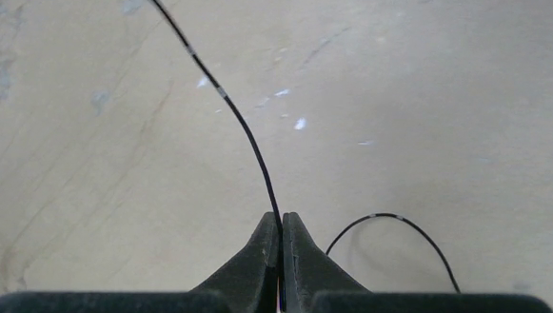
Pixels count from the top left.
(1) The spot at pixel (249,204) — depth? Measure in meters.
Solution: approximately 0.232 meters
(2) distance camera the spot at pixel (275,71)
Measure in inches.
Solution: approximately 9.4 inches
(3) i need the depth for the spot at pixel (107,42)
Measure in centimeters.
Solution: approximately 29.5 centimeters
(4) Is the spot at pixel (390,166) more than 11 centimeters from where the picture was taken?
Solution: yep
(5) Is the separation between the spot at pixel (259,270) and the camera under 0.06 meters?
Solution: nope
